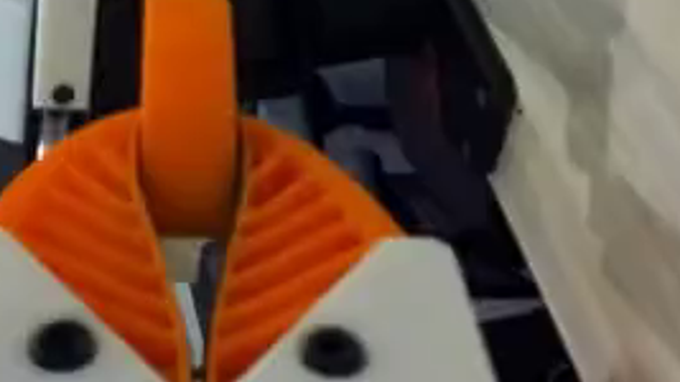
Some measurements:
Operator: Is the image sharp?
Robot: No, it's blurry.
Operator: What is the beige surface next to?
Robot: The mottled beige surface is next to the dark, cluttered area, on its right.
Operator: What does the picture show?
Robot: A close view of a gripper with ribbed orange fingers and pale mounts around a smooth orange band, with a dark, cluttered area behind and a mottled beige surface on the right.
Operator: What's the depth of the point near <187, 110> in this frame? (Unit: mm) Use a full sentence.
Robot: The distance between the lens and the point near <187, 110> is 181 mm.
